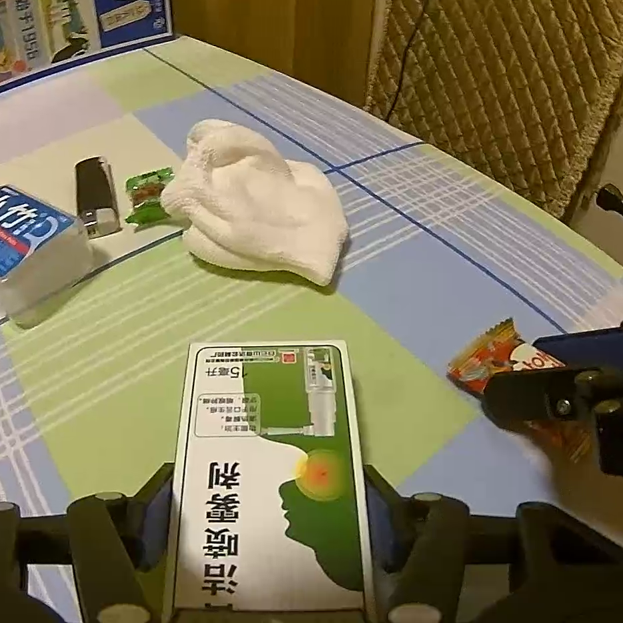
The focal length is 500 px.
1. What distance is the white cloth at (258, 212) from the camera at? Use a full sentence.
The scene depth at the white cloth at (258, 212) is 8.9 inches.
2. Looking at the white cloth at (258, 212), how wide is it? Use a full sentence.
To fit around the white cloth at (258, 212), the fingers should spread 3.5 inches.
